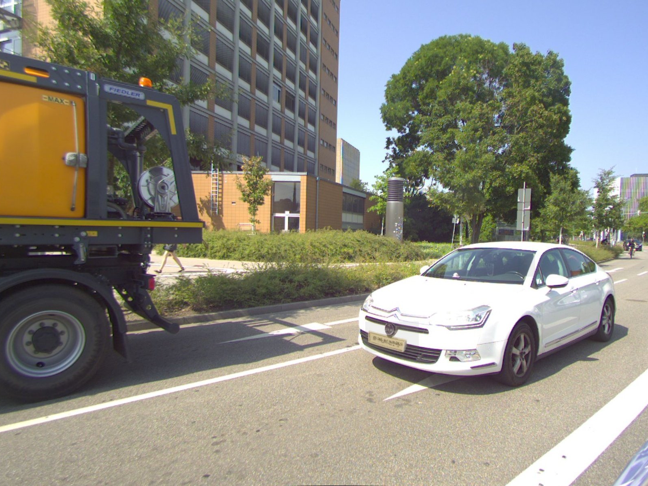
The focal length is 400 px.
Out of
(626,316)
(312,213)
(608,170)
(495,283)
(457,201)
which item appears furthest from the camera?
(608,170)

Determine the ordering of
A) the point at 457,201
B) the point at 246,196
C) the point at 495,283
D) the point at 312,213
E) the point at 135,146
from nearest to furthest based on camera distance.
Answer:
the point at 495,283
the point at 135,146
the point at 457,201
the point at 246,196
the point at 312,213

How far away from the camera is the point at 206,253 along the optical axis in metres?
19.6

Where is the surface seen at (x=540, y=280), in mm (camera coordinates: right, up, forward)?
(2566, -426, 4668)

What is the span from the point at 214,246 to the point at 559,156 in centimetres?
2755

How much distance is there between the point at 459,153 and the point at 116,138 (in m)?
11.6

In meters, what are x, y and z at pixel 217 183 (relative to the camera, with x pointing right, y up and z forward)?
(-7.26, 3.93, 27.83)

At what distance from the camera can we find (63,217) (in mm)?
3886

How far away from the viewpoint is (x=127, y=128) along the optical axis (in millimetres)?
6388

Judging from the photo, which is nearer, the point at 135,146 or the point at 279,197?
the point at 135,146

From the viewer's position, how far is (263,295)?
8.78 m

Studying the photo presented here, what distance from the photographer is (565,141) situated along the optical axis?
3123 cm

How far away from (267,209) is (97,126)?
21501 mm

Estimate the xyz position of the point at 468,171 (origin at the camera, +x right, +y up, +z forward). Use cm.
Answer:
(491, 233, 1343)

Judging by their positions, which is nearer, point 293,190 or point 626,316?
point 626,316

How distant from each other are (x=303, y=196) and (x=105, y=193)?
20.5m

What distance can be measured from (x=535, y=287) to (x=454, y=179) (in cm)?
1011

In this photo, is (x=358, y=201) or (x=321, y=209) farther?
(x=358, y=201)

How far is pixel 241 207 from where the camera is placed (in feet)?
90.5

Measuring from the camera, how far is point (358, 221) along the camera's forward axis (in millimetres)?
36209

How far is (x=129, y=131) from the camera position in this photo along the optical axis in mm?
6199

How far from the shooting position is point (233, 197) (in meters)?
27.7

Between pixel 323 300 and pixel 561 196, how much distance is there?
18.8 meters
